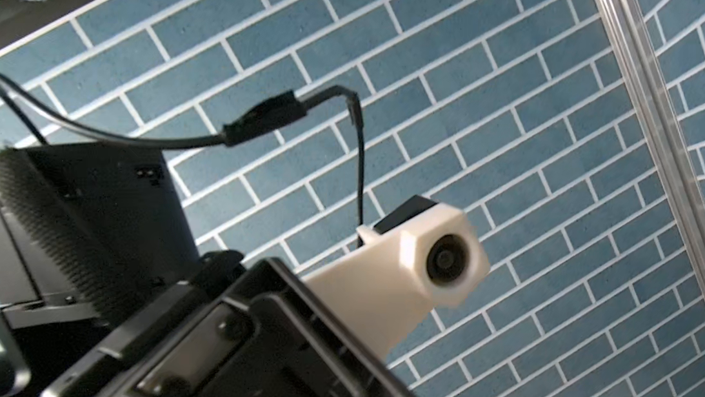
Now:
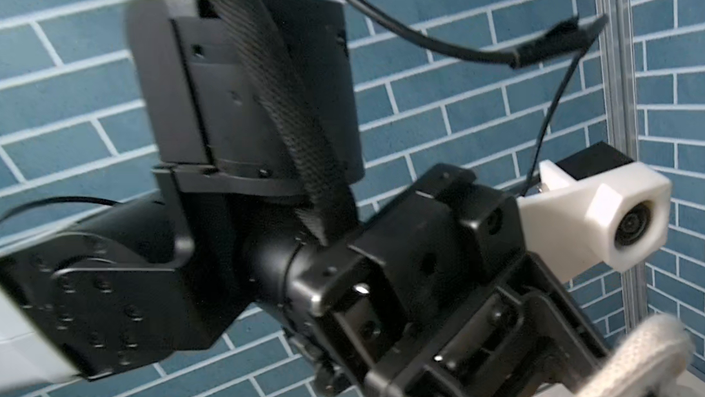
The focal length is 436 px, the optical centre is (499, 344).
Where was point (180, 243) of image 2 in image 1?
moved
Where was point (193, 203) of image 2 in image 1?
moved
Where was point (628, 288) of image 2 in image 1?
out of view
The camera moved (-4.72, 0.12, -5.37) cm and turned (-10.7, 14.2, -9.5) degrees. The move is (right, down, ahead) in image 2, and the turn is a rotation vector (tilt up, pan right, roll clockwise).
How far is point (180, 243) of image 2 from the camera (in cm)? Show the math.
In image 1: it moved, so can't triangulate
Estimated depth ≈ 15.9 cm
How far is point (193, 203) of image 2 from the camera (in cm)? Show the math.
In image 1: it moved, so can't triangulate
Estimated depth ≈ 15.6 cm
